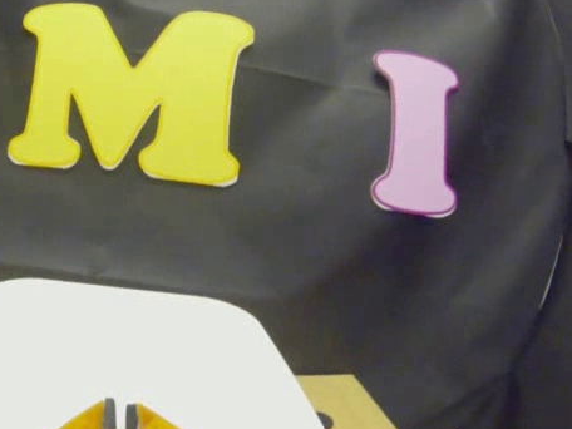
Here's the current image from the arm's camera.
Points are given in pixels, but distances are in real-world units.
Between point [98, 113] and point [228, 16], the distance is 0.27 meters.
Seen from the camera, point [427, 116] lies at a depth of 0.64 meters.
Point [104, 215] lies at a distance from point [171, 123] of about 0.18 meters.
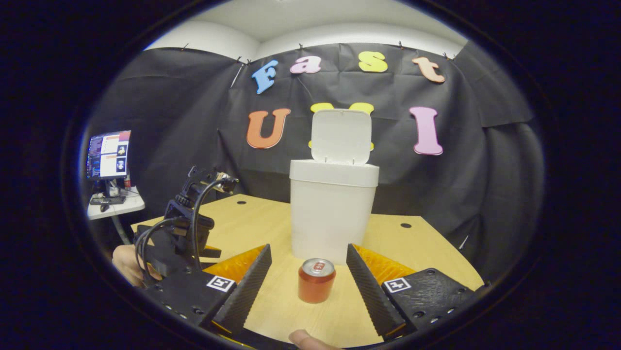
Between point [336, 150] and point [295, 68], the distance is 0.90 meters.
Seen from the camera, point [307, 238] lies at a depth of 0.35 meters.
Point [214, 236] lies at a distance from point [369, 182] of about 0.51 meters.
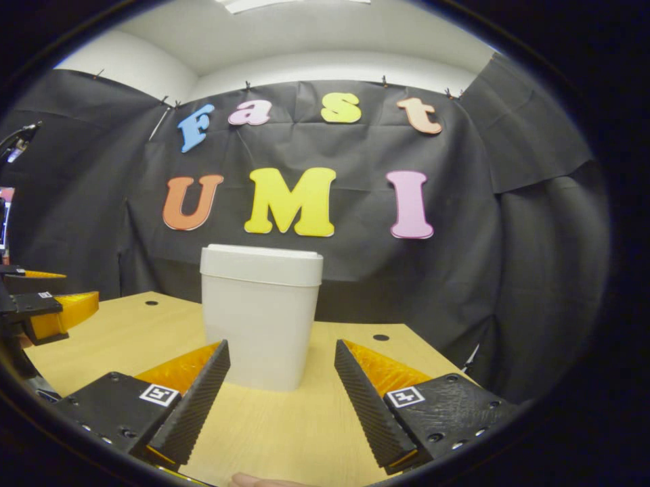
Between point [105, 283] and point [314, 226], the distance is 1.08 meters.
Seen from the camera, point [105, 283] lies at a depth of 0.62 meters.
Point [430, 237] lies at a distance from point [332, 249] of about 0.38 meters.
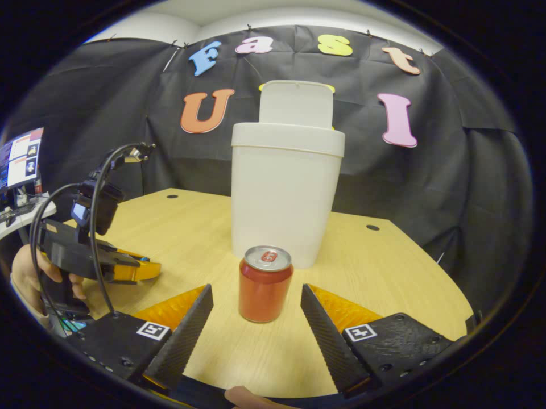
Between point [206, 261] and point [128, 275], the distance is 0.17 meters.
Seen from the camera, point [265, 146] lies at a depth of 0.28 meters.
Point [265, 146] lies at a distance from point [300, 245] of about 0.21 meters.
